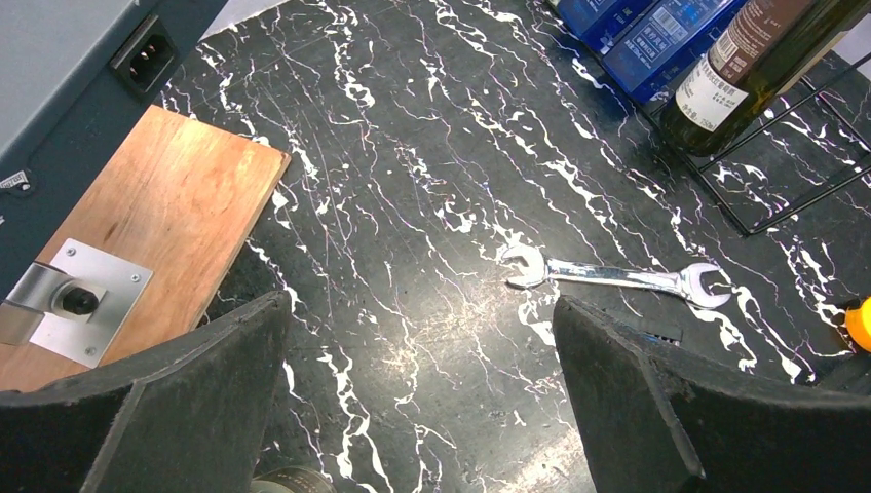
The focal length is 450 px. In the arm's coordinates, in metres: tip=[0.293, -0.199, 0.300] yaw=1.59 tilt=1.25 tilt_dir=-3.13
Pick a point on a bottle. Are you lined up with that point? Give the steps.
Bottle: at (779, 35)
Where the gripper would land, going straight down: (417, 381)
Error right in the image ≈ 0.277 m
Error up in the image ≈ 0.244 m
Image right, in the arm's axes = (cos(yaw), sin(yaw)) = (cos(1.59), sin(1.59)) = (-0.019, 1.000)
Image up, in the arm's axes = (-sin(yaw), cos(yaw)) = (-1.000, -0.019)
Move = error right × image right + error up × image up = 0.277 × (-0.019, 1.000) + 0.244 × (-1.000, -0.019) = (-0.249, 0.272) m
New position = tip + move = (0.293, -0.199) + (-0.249, 0.272) = (0.044, 0.073) m
Distance to move = √((-0.249)² + 0.272²) = 0.369 m
Lined up (within 0.02 m)? 0.369 ≥ 0.02, so no
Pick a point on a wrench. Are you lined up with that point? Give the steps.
Wrench: at (681, 282)
Where the gripper would land, going straight down: (417, 381)
Error right in the image ≈ 0.265 m
Error up in the image ≈ 0.096 m
Image right, in the arm's axes = (cos(yaw), sin(yaw)) = (cos(1.59), sin(1.59)) = (-0.019, 1.000)
Image up, in the arm's axes = (-sin(yaw), cos(yaw)) = (-1.000, -0.019)
Move = error right × image right + error up × image up = 0.265 × (-0.019, 1.000) + 0.096 × (-1.000, -0.019) = (-0.101, 0.263) m
New position = tip + move = (0.293, -0.199) + (-0.101, 0.263) = (0.192, 0.064) m
Distance to move = √((-0.101)² + 0.263²) = 0.282 m
Lined up (within 0.02 m)? 0.282 ≥ 0.02, so no
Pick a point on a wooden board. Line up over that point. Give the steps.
Wooden board: at (167, 210)
Where the gripper would land, going straight down: (417, 381)
Error right in the image ≈ -0.260 m
Error up in the image ≈ 0.167 m
Image right, in the arm's axes = (cos(yaw), sin(yaw)) = (cos(1.59), sin(1.59)) = (-0.019, 1.000)
Image up, in the arm's axes = (-sin(yaw), cos(yaw)) = (-1.000, -0.019)
Move = error right × image right + error up × image up = -0.260 × (-0.019, 1.000) + 0.167 × (-1.000, -0.019) = (-0.162, -0.263) m
New position = tip + move = (0.293, -0.199) + (-0.162, -0.263) = (0.131, -0.462) m
Distance to move = √((-0.162)² + (-0.263)²) = 0.309 m
Lined up to begin with (within 0.02 m)? 0.309 ≥ 0.02, so no
